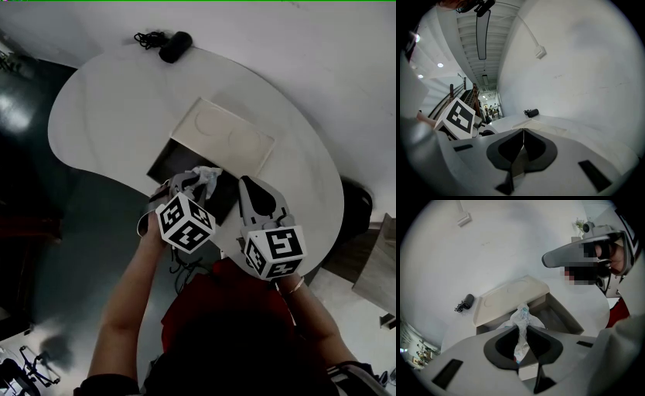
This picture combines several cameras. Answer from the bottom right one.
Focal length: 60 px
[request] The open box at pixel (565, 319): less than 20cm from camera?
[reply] Yes.
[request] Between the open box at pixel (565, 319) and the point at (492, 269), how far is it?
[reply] 47.1cm.
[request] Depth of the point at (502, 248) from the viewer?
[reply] 30.0cm.
